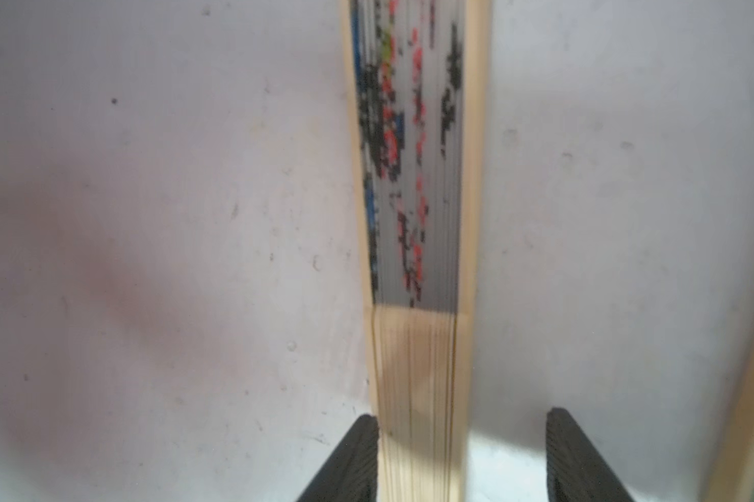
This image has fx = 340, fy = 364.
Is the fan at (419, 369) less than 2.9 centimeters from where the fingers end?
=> yep
